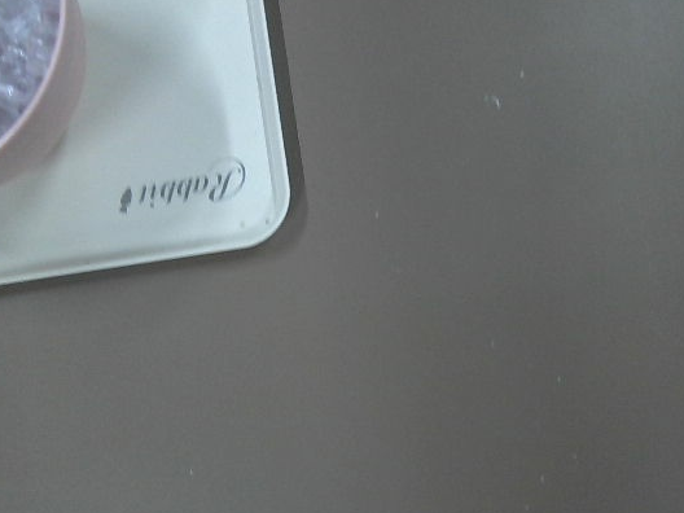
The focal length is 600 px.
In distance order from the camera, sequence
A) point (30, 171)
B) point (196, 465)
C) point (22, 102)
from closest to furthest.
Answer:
point (22, 102) → point (196, 465) → point (30, 171)

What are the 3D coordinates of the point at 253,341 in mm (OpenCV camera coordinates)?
(-58, 56, 394)

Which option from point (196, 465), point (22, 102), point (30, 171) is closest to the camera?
point (22, 102)

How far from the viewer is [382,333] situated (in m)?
0.393

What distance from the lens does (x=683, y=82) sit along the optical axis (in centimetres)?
41.1

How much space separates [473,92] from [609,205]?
11.8 centimetres

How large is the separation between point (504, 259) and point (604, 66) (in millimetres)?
151

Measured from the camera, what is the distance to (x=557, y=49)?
41.6 centimetres

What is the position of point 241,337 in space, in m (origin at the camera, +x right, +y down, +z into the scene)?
(-0.066, 0.053, 0.394)

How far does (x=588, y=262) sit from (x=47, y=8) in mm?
368

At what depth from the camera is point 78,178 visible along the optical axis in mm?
409

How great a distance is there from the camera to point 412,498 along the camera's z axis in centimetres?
37.9

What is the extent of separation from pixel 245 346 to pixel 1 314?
0.165 m

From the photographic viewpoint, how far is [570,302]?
0.393m

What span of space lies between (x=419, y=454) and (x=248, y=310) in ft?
0.472

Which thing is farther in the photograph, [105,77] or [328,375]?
[105,77]

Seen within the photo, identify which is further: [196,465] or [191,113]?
[191,113]

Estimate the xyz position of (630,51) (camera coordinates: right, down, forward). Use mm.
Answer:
(197, -140, 414)

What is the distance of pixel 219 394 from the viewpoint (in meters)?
0.390

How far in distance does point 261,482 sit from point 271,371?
70 millimetres

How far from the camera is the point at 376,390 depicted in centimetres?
38.8

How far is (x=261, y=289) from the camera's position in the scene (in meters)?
0.398

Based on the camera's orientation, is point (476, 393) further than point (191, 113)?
No
